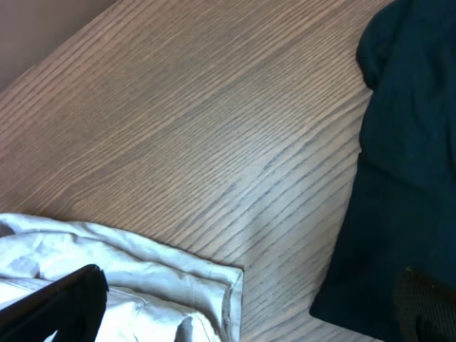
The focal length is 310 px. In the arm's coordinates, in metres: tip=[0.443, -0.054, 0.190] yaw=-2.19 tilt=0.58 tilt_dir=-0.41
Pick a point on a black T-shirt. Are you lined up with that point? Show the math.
Black T-shirt: pixel (452, 214)
Spot straight below the gripper: (278, 235)
Gap right in the picture ≈ 0.148 m
Gap up in the picture ≈ 0.021 m
Picture right, in the arm's axes = (cos(yaw), sin(yaw)) = (cos(-2.19), sin(-2.19)) = (-0.580, -0.814)
Picture up, in the arm's axes = (-sin(yaw), cos(yaw)) = (0.814, -0.580)
Move = gap right × picture right + gap up × picture up = 0.148 × (-0.580, -0.814) + 0.021 × (0.814, -0.580) = (-0.069, -0.133) m
Goal = tip + move = (0.443, -0.054) + (-0.069, -0.133) = (0.374, -0.187) m
Distance to move = √((-0.069)² + (-0.133)²) = 0.150 m
Lined up (within 0.02 m)? 0.150 ≥ 0.02, so no
